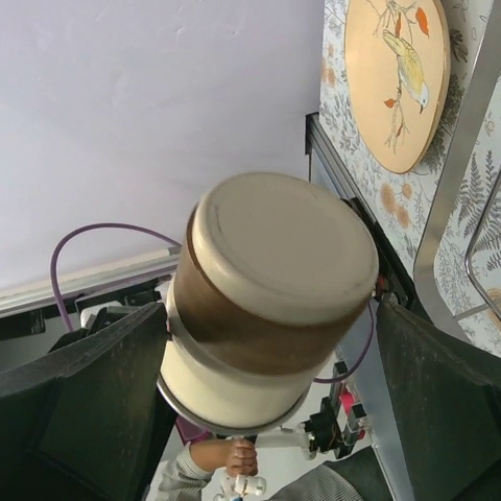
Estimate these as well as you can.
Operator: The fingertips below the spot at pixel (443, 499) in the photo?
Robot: No.
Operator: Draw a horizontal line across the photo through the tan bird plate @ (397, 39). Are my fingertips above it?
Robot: No.
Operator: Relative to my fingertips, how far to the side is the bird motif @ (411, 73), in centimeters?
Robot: Estimate: 13.0 cm to the right.
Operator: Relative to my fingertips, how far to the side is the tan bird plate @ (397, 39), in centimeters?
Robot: Estimate: 11.8 cm to the right.
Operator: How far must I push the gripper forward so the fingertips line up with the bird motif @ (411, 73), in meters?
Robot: Looks like 0.302 m.
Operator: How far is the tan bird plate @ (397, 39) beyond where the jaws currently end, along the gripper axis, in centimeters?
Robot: 33.7 cm along the approach axis.
